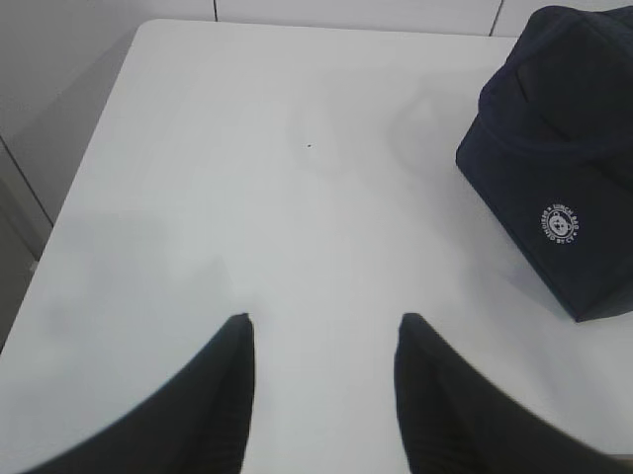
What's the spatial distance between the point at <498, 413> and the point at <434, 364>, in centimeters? Approx. 1.6 centimeters
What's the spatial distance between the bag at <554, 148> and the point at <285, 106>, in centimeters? Approx. 32.6 centimeters
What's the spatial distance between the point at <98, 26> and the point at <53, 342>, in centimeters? Approx. 48.2 centimeters
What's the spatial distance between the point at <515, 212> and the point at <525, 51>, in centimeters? Approx. 14.6 centimeters
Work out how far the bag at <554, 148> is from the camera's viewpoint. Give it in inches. Approx. 13.6 inches
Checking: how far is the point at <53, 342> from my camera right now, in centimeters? Approx. 38.2 centimeters
